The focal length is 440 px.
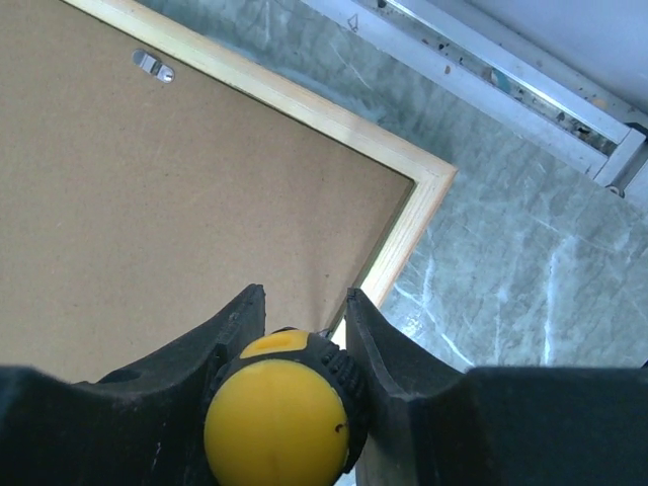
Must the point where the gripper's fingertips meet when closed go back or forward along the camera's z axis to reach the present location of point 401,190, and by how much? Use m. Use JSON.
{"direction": "forward", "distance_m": 0.084}

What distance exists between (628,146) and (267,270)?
21.6 cm

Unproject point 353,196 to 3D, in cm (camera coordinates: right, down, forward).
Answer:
(1.6, -2.5, 23.6)

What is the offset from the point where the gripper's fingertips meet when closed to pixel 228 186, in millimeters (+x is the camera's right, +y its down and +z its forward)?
(-46, -49, 91)

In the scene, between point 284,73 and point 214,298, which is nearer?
point 284,73

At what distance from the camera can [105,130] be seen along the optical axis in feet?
0.785

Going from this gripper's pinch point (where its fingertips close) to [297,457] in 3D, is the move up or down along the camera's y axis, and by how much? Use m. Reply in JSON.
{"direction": "down", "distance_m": 0.019}

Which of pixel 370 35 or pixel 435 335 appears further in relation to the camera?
pixel 435 335

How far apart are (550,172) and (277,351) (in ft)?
0.661

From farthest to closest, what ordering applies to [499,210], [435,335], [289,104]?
[435,335] > [499,210] > [289,104]

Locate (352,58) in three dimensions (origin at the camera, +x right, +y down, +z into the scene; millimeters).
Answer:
(15, -96, 228)

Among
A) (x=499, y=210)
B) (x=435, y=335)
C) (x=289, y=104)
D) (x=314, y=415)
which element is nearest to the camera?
(x=314, y=415)

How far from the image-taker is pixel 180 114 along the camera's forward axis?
0.233m

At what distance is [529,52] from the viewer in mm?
247

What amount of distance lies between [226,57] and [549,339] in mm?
238

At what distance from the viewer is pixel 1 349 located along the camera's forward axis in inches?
11.16

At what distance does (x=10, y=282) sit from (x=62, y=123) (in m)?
0.108

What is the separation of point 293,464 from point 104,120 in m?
0.226

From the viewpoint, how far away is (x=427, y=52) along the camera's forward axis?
23.9cm

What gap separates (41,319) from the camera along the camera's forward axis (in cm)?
27.3

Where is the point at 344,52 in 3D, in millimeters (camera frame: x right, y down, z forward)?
(11, -99, 227)

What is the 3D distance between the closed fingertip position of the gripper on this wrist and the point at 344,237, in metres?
0.096

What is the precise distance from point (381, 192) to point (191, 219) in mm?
106

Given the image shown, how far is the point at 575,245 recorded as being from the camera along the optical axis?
0.798 ft

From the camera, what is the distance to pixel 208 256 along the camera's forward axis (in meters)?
0.250

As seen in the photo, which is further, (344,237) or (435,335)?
(435,335)

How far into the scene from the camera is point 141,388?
0.216 feet
